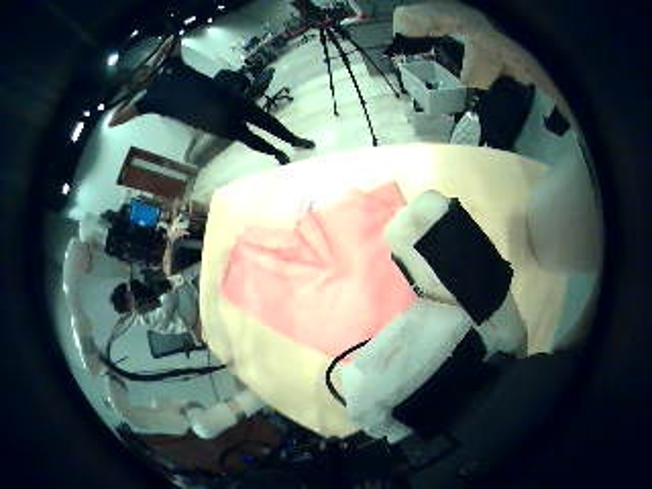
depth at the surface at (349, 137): 1.185 m.
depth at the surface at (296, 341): 0.290 m.
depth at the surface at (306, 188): 0.353 m.
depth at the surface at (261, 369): 0.357 m.
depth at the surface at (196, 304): 1.089 m.
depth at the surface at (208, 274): 0.560 m.
